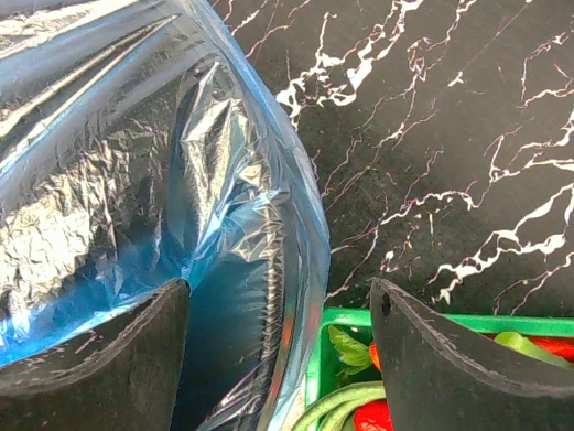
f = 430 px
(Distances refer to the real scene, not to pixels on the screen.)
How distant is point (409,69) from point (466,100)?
approx 6 centimeters
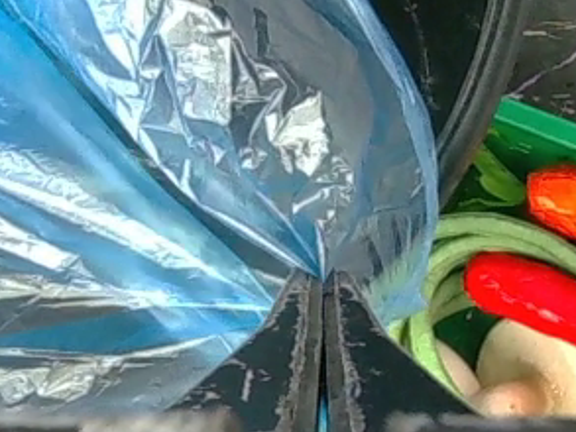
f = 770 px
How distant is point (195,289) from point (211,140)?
approx 3 centimeters
